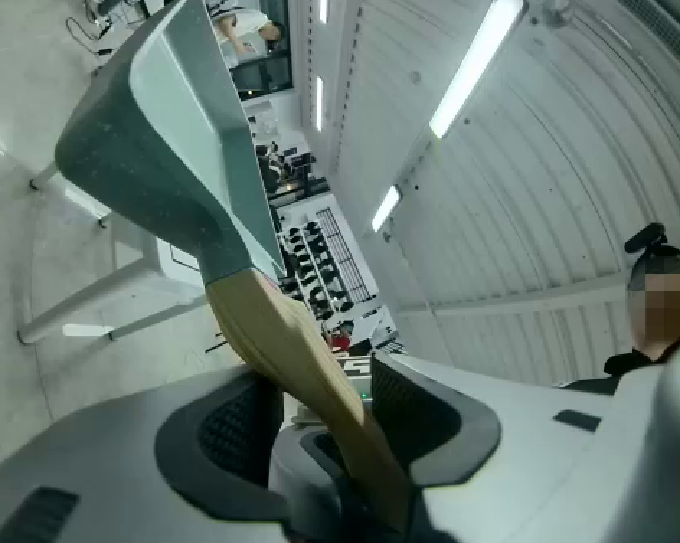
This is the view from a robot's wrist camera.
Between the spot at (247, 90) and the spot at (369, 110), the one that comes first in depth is the spot at (369, 110).
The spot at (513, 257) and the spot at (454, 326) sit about 1.98 m from each other.
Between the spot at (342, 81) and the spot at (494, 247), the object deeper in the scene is the spot at (342, 81).
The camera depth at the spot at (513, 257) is 1.96 m.
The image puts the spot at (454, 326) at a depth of 3.59 m.
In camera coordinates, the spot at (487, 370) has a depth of 3.09 m.
